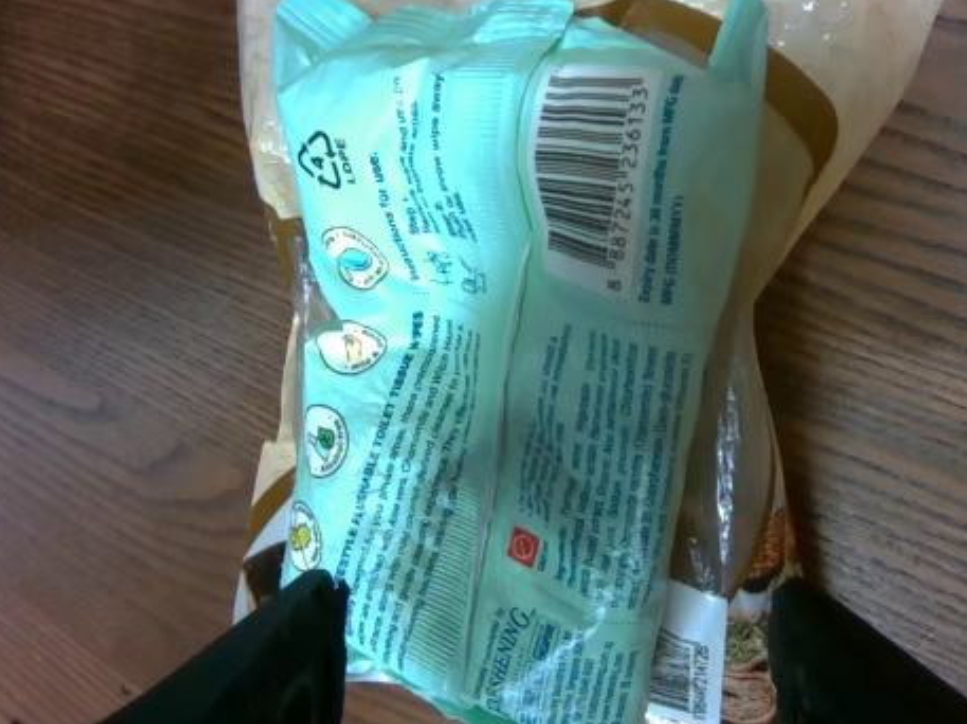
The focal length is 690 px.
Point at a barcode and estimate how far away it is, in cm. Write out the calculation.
Position in the image: (593, 117)
Edges: (574, 281), (598, 69)
Apparent span = √((598 − 574)² + (281 − 69)²) = 213 px
Actual span ≈ 2.7 cm
Distance = focal length × actual span / apparent span = 690 × 2.7 / 213 = 8.7 cm
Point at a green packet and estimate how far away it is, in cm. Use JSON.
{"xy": [523, 153], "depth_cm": 9.0}
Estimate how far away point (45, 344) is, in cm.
24.4
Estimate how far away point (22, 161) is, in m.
0.225
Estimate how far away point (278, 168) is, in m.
0.130
